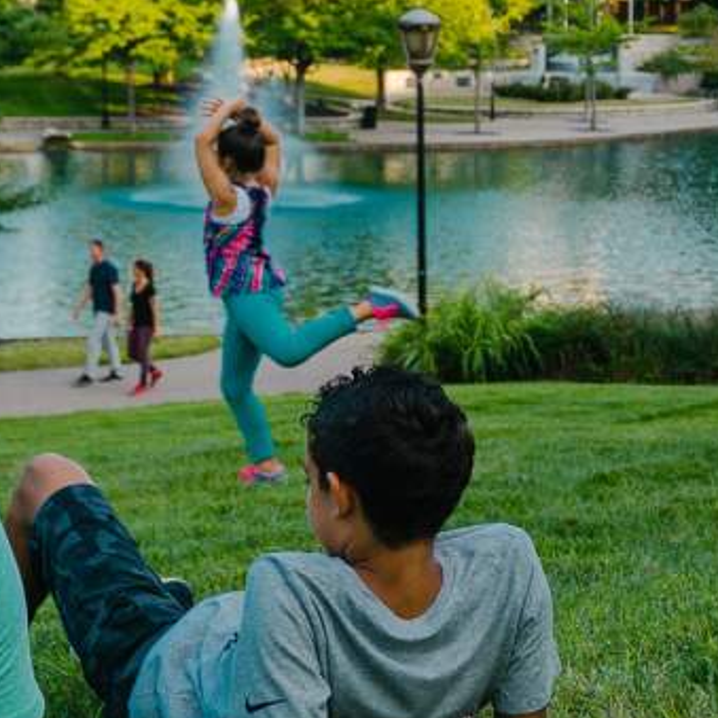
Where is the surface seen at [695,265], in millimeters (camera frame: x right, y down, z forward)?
(5774, -1618, 25672)

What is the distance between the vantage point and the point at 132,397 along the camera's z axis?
15.0 metres

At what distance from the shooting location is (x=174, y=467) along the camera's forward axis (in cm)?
848

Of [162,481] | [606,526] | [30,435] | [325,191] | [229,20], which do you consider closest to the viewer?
[606,526]

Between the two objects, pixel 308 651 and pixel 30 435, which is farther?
pixel 30 435

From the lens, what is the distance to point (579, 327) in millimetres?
14529

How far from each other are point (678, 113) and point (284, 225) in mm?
36444

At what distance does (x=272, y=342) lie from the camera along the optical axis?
6928mm

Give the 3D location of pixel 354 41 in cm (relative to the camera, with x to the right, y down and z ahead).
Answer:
(-13, -1152, 5290)

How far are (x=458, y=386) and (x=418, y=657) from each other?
10.2 m

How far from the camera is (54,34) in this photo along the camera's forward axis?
66.0ft

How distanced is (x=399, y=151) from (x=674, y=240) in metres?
20.9

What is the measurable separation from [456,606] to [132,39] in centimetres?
5448

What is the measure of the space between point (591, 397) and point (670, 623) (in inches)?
301

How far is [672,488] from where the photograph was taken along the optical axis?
680 cm

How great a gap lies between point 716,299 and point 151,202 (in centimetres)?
1660

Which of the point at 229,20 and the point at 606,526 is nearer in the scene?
the point at 606,526

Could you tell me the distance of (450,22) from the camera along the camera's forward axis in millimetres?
56264

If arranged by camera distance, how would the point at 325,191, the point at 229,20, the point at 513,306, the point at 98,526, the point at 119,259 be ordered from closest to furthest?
the point at 98,526 → the point at 513,306 → the point at 119,259 → the point at 325,191 → the point at 229,20

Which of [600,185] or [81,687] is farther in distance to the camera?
[600,185]

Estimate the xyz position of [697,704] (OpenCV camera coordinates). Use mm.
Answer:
(688, 699, 3124)

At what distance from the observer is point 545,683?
2808 millimetres

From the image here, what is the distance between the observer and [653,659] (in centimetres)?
359
